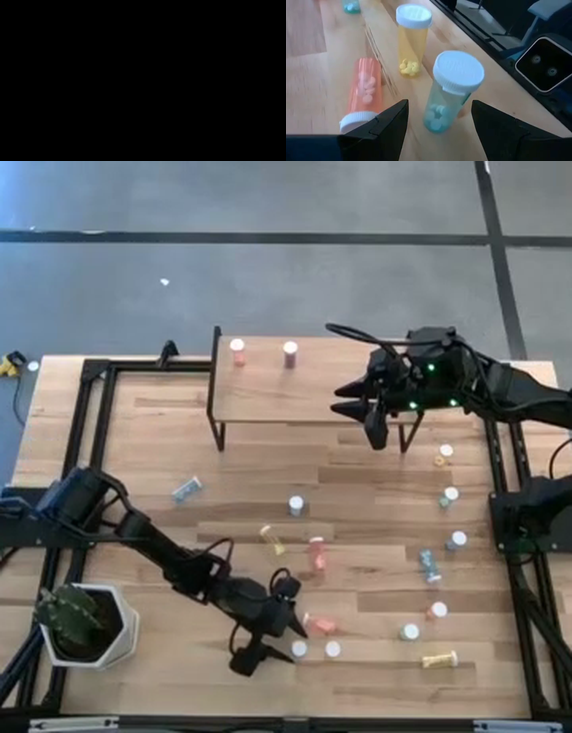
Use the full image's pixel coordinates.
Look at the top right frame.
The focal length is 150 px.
Is the gripper's aim off the upright yellow bottle seen at (411,39) by no more than 3.1 centimetres? True or false?
Answer: false
Which side of the fingers is the upright blue-green bottle seen at (452,91) on, and how far over?
Answer: 0.1 centimetres to the right.
How far is the upright yellow bottle seen at (411,39) beyond where the jaws currently end, along the gripper axis?
Answer: Approximately 2.2 centimetres.
Is moving up or moving down in the wrist cam view what aims the gripper at the upright blue-green bottle seen at (452,91)?
Answer: Needs to go up.
